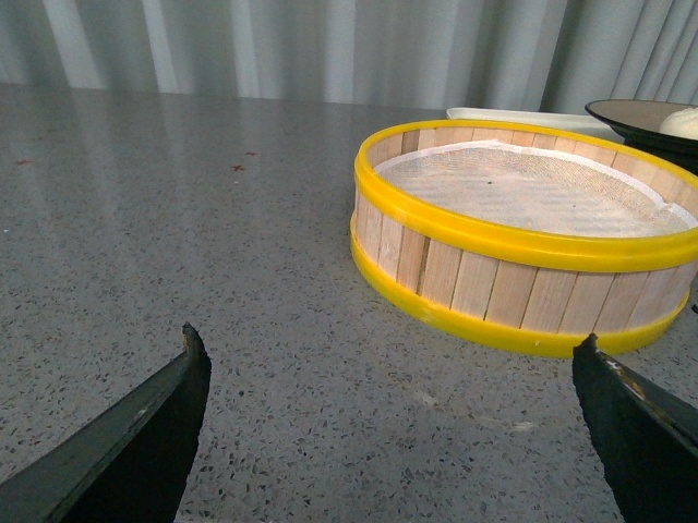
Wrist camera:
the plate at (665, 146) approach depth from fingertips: 292 mm
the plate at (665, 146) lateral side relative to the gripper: right
